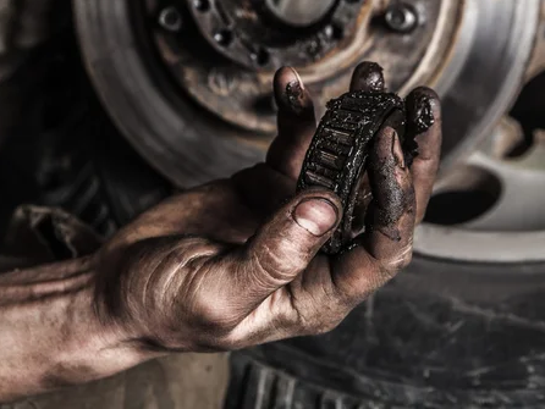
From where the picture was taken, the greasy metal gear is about 46.7 cm away.
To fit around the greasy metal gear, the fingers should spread 2.2 cm.
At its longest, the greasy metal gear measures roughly 6.3 cm.
